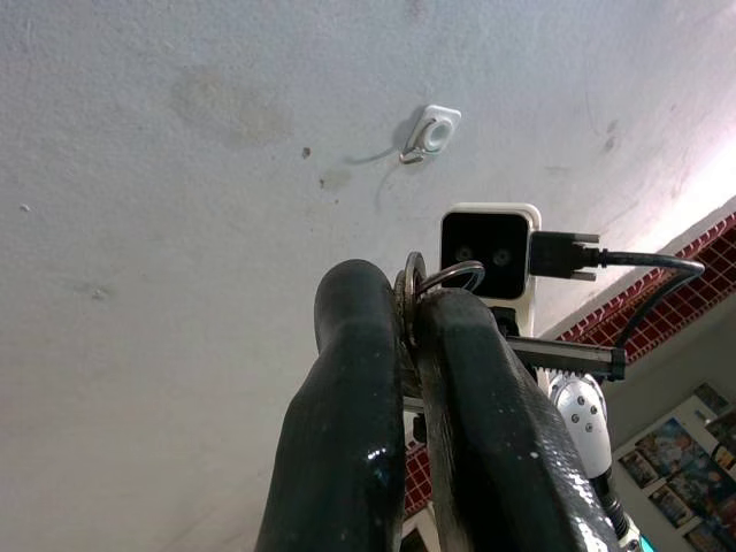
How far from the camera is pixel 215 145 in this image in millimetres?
316

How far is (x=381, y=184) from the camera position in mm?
443

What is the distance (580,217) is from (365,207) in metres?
0.433

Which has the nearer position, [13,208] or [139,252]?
[13,208]

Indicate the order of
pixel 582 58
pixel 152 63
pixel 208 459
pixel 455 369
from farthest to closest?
pixel 208 459, pixel 582 58, pixel 152 63, pixel 455 369

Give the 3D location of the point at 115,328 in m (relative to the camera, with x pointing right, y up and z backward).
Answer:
(-0.216, -0.045, -0.388)

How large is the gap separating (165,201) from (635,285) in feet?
3.100

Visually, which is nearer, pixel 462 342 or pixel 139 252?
pixel 462 342

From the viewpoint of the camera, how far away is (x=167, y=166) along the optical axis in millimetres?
308

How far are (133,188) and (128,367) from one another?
20.4 centimetres

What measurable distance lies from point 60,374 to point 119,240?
0.494ft

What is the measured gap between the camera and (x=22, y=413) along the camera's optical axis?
0.401 metres

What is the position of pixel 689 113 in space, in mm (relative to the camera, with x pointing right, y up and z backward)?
(467, 238, -686)

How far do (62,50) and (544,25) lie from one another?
1.189 feet

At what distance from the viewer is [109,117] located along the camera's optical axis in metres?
0.265

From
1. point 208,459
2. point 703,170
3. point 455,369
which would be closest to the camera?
point 455,369

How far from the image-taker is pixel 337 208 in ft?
1.422

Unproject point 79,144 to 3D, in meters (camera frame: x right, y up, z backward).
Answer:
(-0.169, 0.075, -0.266)

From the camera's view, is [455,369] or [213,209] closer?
[455,369]

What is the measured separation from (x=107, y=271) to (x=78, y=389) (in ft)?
0.477

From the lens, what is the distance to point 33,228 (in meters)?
0.288

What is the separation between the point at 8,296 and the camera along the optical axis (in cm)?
31.3

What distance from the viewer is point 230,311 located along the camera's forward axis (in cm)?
45.3
